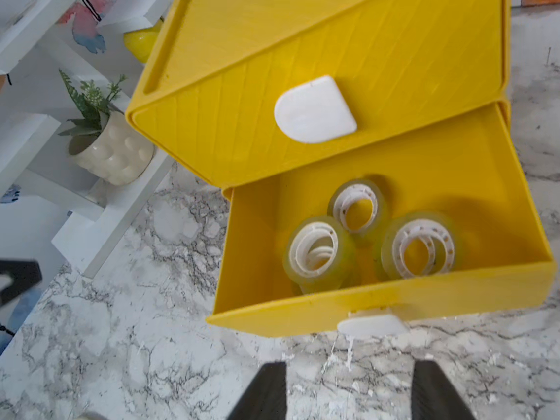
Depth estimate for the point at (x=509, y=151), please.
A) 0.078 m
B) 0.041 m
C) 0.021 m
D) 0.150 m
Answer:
D
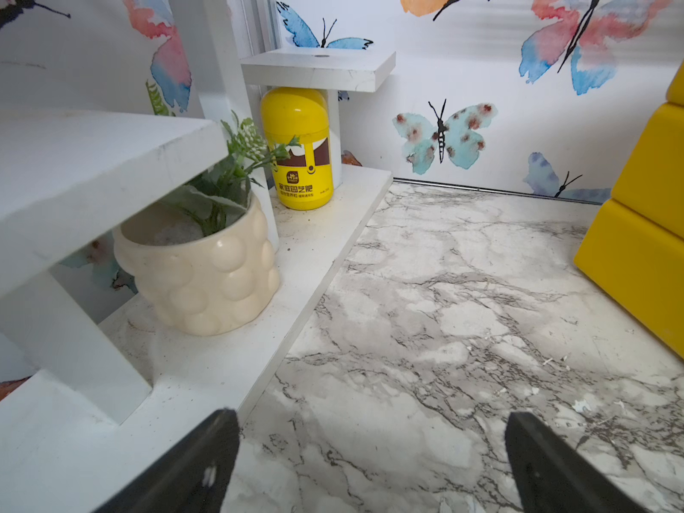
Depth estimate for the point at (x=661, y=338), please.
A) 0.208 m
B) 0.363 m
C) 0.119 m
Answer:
A
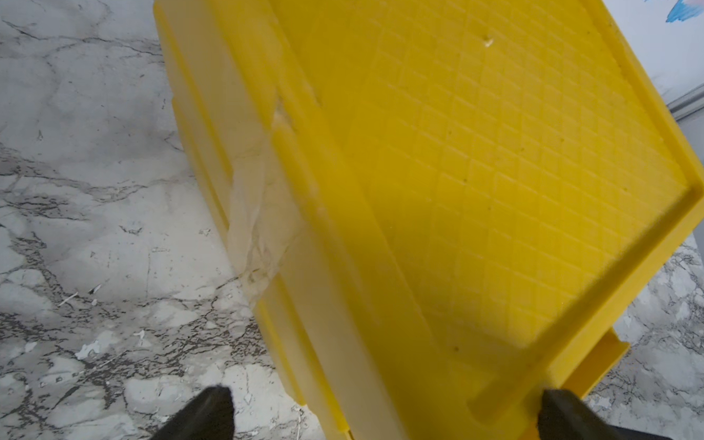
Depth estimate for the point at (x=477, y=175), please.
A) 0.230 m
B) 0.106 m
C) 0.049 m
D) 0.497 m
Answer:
B
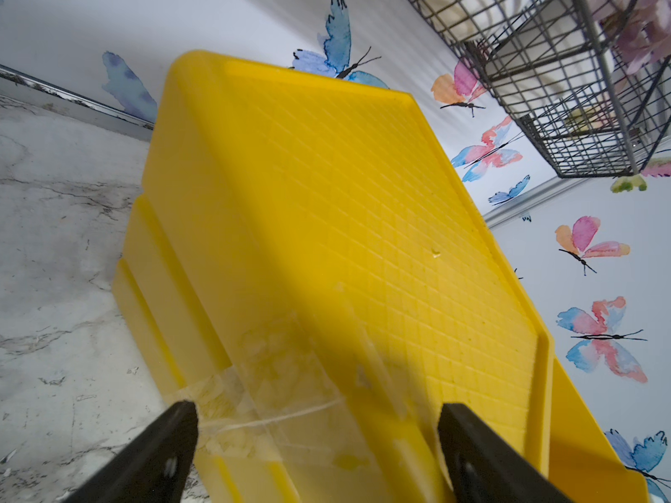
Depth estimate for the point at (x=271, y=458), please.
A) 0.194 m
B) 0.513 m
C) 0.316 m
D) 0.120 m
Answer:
D
